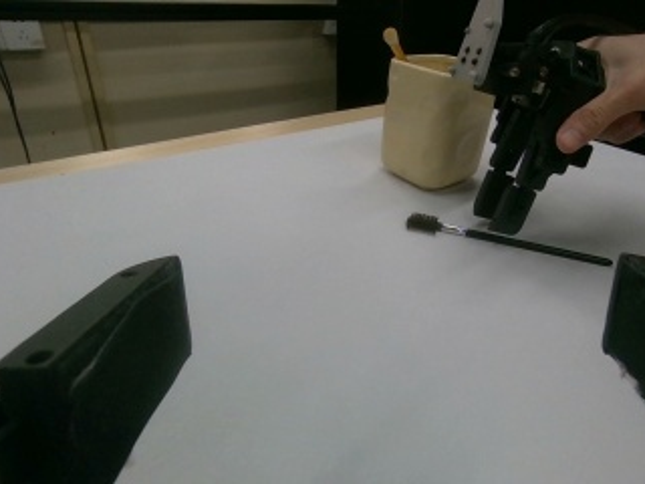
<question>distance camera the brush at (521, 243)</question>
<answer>around 34.1 centimeters</answer>
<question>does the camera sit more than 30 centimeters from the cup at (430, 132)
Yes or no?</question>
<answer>yes</answer>
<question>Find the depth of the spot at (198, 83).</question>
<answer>around 154.3 centimeters</answer>
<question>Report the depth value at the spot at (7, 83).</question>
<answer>around 121.5 centimeters</answer>
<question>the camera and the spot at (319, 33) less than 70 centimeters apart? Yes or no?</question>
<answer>no</answer>
